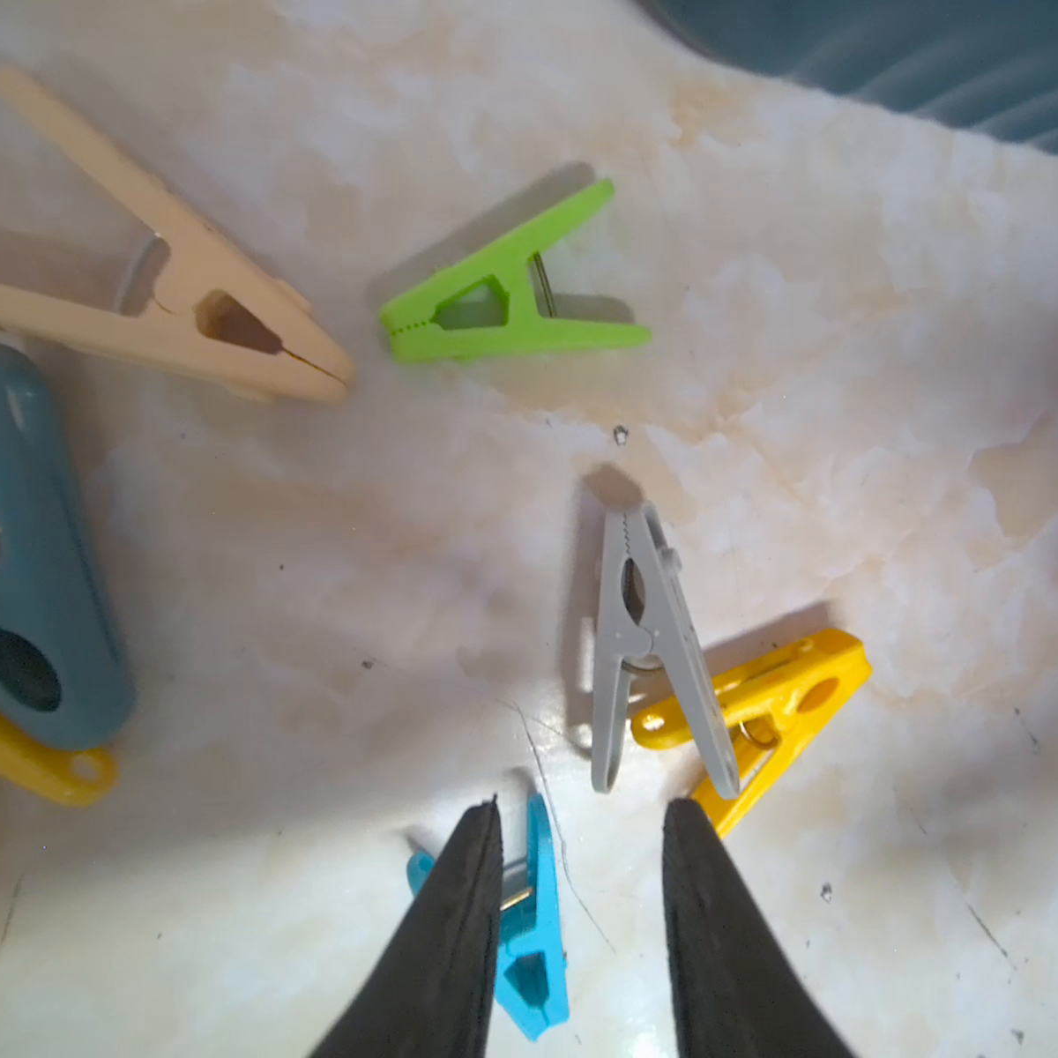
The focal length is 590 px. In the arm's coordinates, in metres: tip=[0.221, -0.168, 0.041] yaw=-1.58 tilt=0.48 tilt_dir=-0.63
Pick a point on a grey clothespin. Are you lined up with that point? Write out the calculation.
Grey clothespin: at (647, 629)
Going straight down, the gripper lands at: (528, 756)
Gap right in the image ≈ 0.023 m
Gap up in the image ≈ 0.027 m
Image right, in the arm's axes = (cos(yaw), sin(yaw)) = (cos(-1.58), sin(-1.58)) = (-0.009, -1.000)
Image up, in the arm's axes = (-sin(yaw), cos(yaw)) = (1.000, -0.009)
Move = gap right × image right + gap up × image up = 0.023 × (-0.009, -1.000) + 0.027 × (1.000, -0.009) = (0.027, -0.023) m
Target = tip + move = (0.221, -0.168) + (0.027, -0.023) = (0.248, -0.191) m
Length of the move = √(0.027² + (-0.023)²) = 0.035 m
Lined up (within 0.02 m)? 0.035 ≥ 0.02, so no
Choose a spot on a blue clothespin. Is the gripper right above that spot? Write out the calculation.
Blue clothespin: at (529, 931)
Going straight down, the gripper lands at: (528, 756)
Gap right in the image ≈ -0.001 m
Gap up in the image ≈ -0.032 m
Image right, in the arm's axes = (cos(yaw), sin(yaw)) = (cos(-1.58), sin(-1.58)) = (-0.009, -1.000)
Image up, in the arm's axes = (-sin(yaw), cos(yaw)) = (1.000, -0.009)
Move = gap right × image right + gap up × image up = -0.001 × (-0.009, -1.000) + (-0.032) × (1.000, -0.009) = (-0.032, 0.001) m
Target = tip + move = (0.221, -0.168) + (-0.032, 0.001) = (0.189, -0.167) m
Length of the move = √((-0.032)² + 0.001²) = 0.032 m
Lined up (within 0.02 m)? 0.032 ≥ 0.02, so no
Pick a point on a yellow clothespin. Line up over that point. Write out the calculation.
Yellow clothespin: at (782, 696)
Going straight down, the gripper lands at: (528, 756)
Gap right in the image ≈ 0.054 m
Gap up in the image ≈ 0.011 m
Image right, in the arm's axes = (cos(yaw), sin(yaw)) = (cos(-1.58), sin(-1.58)) = (-0.009, -1.000)
Image up, in the arm's axes = (-sin(yaw), cos(yaw)) = (1.000, -0.009)
Move = gap right × image right + gap up × image up = 0.054 × (-0.009, -1.000) + 0.011 × (1.000, -0.009) = (0.011, -0.054) m
Target = tip + move = (0.221, -0.168) + (0.011, -0.054) = (0.232, -0.222) m
Length of the move = √(0.011² + (-0.054)²) = 0.055 m
Lined up before the move (within 0.02 m)? 0.055 ≥ 0.02, so no
